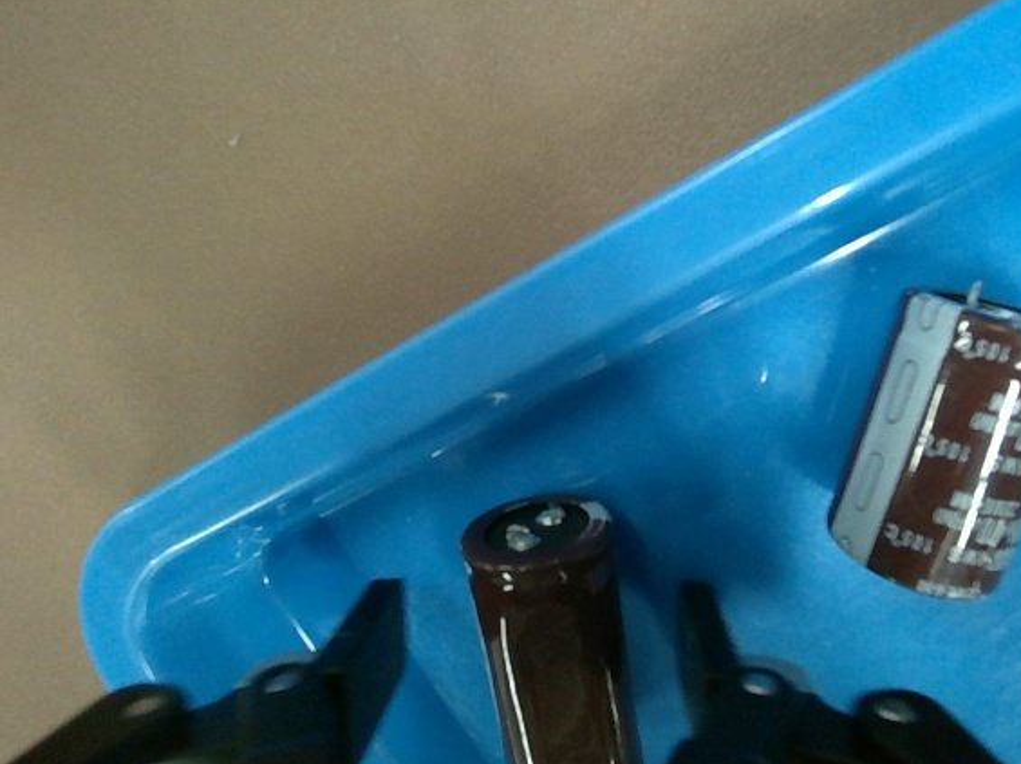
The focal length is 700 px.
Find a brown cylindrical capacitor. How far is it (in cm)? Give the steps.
Position in the image: (552, 638)
Endpoints: (489, 659), (623, 642)
Span in pixels = √((623 - 489)² + (659 - 642)²) = 135 px
True span ≈ 2.6 cm
Depth = focal length · true span / span in pixels = 700 · 2.6 / 135 = 13.5 cm
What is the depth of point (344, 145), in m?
0.139
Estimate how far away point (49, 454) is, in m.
0.174
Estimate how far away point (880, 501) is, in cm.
11.4
